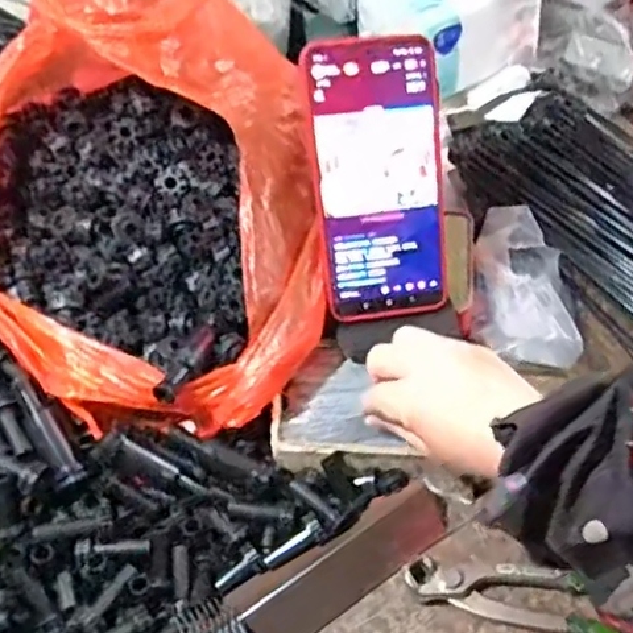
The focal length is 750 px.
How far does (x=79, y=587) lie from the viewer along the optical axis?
417mm

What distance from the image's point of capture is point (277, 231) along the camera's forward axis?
0.461 meters

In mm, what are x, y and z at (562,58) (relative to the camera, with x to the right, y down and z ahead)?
(239, -249, 724)

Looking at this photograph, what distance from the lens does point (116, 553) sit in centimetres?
41.9

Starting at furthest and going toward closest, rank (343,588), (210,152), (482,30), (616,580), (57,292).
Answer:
1. (482,30)
2. (210,152)
3. (57,292)
4. (343,588)
5. (616,580)

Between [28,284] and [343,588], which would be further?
[28,284]

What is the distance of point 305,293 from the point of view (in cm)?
46.5

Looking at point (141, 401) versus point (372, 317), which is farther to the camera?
point (372, 317)

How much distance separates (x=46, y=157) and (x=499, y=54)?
40.5 centimetres

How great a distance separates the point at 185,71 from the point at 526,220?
0.253 metres

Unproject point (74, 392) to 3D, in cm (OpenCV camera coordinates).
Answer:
(-13.2, 4.3, 43.9)

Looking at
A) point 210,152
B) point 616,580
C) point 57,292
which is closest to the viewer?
point 616,580

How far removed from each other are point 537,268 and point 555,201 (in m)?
0.061

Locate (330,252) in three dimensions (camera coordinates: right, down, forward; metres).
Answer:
(0.010, -0.039, 0.470)

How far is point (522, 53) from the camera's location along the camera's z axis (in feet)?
2.353

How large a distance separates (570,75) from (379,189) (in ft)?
1.221

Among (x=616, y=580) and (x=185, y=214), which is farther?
(x=185, y=214)

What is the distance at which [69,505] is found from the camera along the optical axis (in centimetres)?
43.7

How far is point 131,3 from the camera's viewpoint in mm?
483

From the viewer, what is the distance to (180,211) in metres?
0.489

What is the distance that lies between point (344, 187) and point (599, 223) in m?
0.216

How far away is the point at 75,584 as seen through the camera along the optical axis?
417 millimetres

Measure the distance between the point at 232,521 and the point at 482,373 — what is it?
0.169 meters
